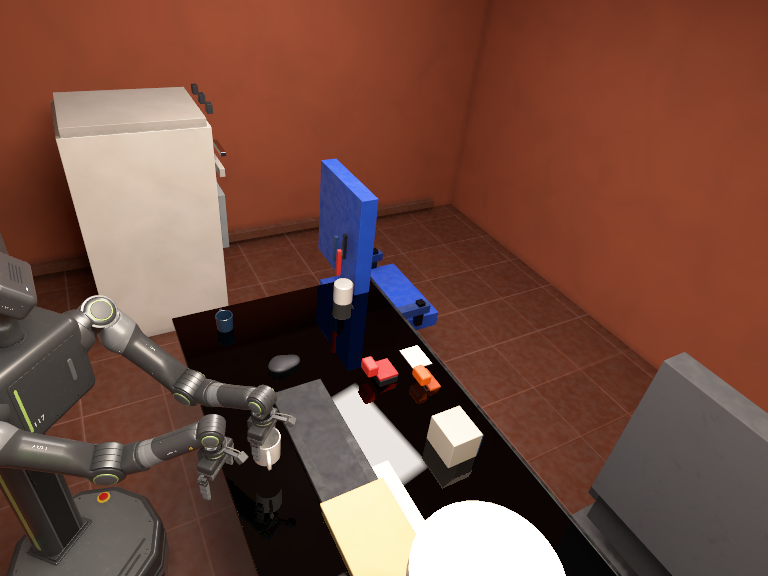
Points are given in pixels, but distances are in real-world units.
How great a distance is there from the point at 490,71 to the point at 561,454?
300.5 cm

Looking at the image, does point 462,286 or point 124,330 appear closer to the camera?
point 124,330

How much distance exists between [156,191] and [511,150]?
2733mm

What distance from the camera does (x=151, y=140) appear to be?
260.5cm

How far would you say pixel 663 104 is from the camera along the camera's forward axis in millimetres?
3060

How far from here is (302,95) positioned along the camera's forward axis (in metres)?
3.801

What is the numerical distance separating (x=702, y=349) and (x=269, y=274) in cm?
289.6

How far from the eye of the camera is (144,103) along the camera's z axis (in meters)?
2.756

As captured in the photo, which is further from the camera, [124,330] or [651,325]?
[651,325]

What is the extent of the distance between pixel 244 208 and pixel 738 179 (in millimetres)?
3235

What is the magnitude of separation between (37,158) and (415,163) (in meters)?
2.805

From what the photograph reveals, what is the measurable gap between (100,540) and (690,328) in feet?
10.693

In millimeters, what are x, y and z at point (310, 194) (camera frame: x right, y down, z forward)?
(-601, -765, 4307)

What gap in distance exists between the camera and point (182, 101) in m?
2.838

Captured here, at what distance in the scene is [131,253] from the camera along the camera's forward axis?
113.66 inches

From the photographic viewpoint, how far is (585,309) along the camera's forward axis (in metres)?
3.911

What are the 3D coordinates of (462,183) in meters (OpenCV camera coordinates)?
(0.730, -0.972, 4.898)

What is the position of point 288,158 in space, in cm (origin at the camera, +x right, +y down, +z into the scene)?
(-73.1, -99.1, 403.0)

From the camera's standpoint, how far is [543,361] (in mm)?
3429

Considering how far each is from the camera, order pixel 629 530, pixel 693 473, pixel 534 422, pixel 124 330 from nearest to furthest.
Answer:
pixel 693 473
pixel 124 330
pixel 629 530
pixel 534 422

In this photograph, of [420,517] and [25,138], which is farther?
[25,138]

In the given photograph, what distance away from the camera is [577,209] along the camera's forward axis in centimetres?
377.8

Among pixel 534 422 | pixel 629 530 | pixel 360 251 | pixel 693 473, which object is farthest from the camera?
pixel 534 422
